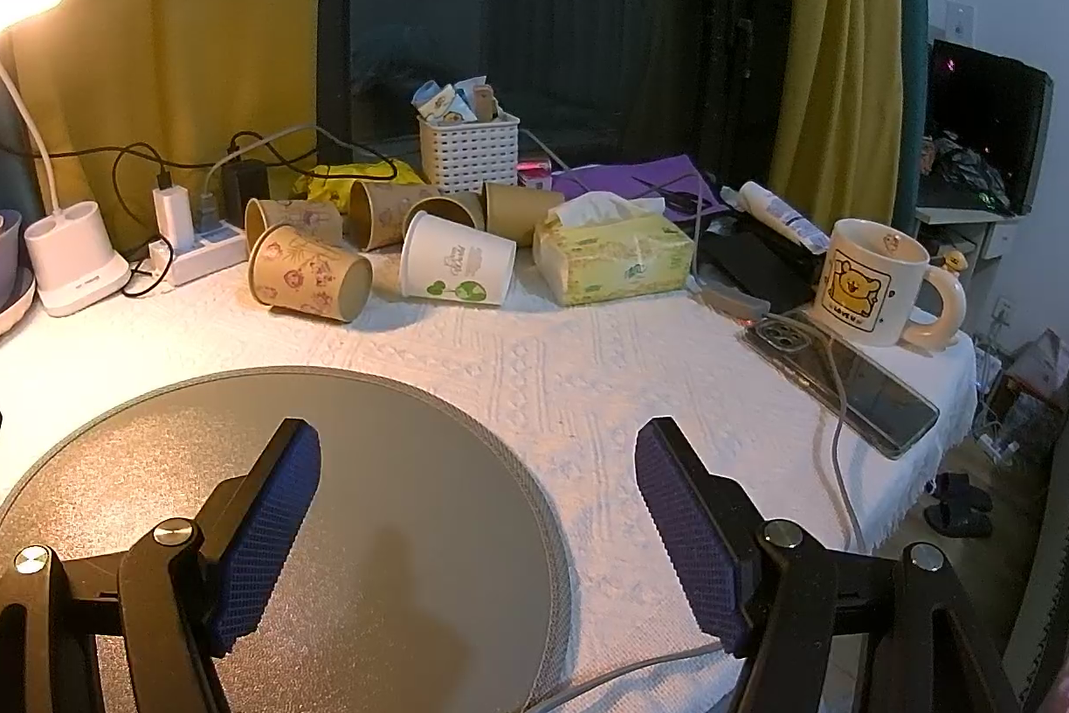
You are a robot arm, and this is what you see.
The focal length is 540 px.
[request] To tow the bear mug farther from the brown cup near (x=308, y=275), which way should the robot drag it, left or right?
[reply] right
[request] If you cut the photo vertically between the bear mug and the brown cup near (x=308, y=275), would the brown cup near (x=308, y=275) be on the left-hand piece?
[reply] yes
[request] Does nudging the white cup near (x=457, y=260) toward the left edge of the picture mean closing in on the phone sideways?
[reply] no
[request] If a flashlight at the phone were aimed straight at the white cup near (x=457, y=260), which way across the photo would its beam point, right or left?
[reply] left
